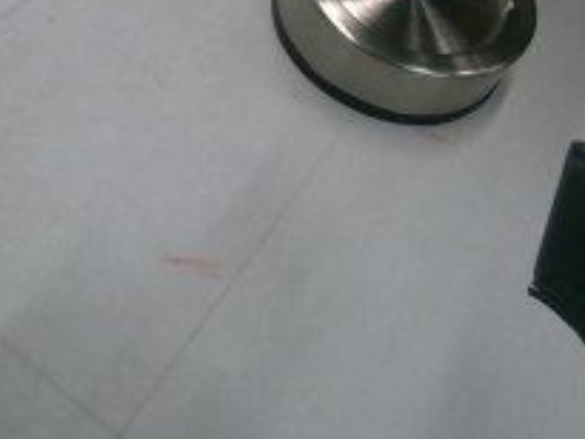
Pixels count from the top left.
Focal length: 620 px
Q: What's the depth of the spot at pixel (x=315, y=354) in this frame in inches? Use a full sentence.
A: The photo places the spot at pixel (x=315, y=354) at a depth of 6 inches.
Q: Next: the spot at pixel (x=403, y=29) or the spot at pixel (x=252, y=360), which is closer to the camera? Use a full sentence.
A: Looking at the spot at pixel (x=403, y=29) and the spot at pixel (x=252, y=360), what sits nearer the lens is the spot at pixel (x=252, y=360).
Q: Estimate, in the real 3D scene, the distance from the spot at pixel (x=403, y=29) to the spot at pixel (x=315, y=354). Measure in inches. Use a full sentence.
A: The vector from the spot at pixel (x=403, y=29) to the spot at pixel (x=315, y=354) has a length of 4 inches.
